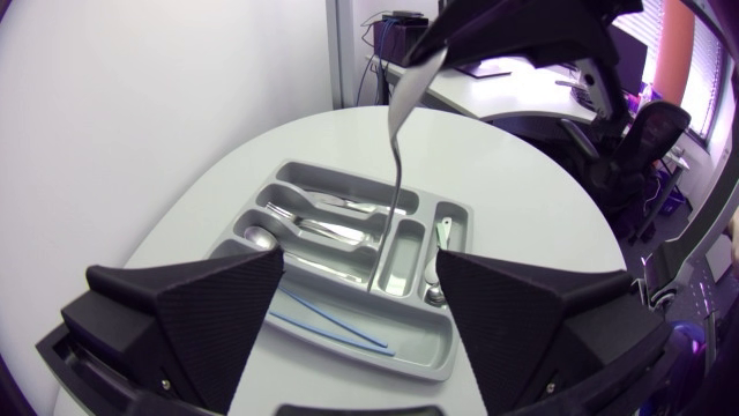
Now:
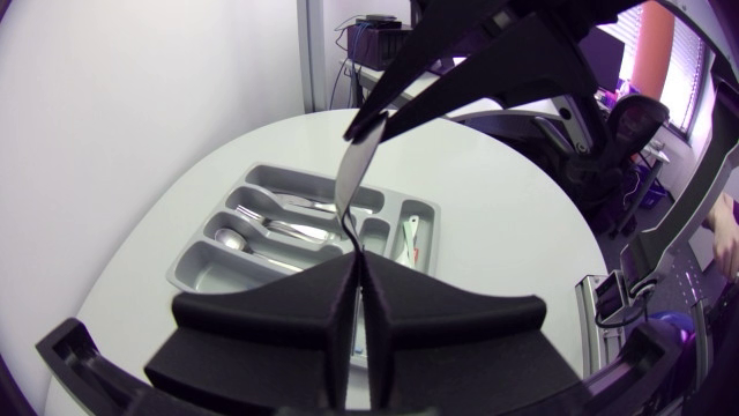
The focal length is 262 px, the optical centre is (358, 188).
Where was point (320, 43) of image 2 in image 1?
[349, 39]
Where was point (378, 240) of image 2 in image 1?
[412, 242]
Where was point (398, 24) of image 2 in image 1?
[425, 21]
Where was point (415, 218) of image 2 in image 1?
[447, 220]
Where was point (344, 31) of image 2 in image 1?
[371, 27]
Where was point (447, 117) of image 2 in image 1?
[476, 117]
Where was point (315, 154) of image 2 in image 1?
[346, 152]
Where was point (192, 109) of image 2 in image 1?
[218, 104]
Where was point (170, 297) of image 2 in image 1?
hidden
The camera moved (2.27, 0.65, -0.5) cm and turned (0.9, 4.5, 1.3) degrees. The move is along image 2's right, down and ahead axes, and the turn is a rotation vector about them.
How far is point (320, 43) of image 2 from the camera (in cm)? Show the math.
In image 1: (349, 39)
Lens distortion: too large to triangulate
Estimated depth ≈ 66.0 cm
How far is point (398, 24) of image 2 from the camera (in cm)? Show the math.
In image 1: (425, 21)
Lens distortion: too large to triangulate
Estimated depth ≈ 103.3 cm
